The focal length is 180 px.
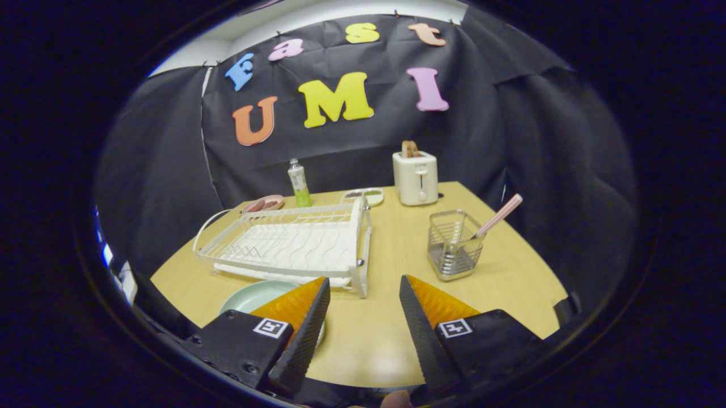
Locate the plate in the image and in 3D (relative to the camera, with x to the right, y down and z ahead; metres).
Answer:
(254, 296), at (-0.209, 0.186, 0.249)

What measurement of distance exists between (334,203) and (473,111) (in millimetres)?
842

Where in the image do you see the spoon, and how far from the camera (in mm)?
[499, 215], 201 mm

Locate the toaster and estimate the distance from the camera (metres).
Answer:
[415, 177], 0.520 metres

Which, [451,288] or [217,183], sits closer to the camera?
[451,288]

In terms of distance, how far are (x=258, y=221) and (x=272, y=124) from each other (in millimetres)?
581

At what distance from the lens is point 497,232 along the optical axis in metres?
0.36

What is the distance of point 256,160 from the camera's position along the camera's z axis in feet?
2.72

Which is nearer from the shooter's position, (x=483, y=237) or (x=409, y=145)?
(x=483, y=237)

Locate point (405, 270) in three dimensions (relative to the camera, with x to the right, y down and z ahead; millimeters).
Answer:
(68, 128, 310)

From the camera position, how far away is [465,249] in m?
0.24

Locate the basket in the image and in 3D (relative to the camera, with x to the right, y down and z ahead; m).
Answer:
(452, 245), at (0.119, 0.059, 0.233)

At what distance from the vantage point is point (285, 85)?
0.65 metres

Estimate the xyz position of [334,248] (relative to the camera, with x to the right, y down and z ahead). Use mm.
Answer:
(-76, 104, 400)

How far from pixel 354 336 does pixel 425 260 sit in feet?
0.69

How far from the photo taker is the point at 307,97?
69.5 cm

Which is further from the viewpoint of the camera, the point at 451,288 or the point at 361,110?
the point at 361,110

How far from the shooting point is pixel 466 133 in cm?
72.7

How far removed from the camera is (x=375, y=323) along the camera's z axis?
0.20 meters

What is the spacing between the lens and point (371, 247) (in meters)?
0.39

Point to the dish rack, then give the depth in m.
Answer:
(295,243), 0.428 m

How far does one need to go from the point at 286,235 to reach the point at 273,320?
0.44m
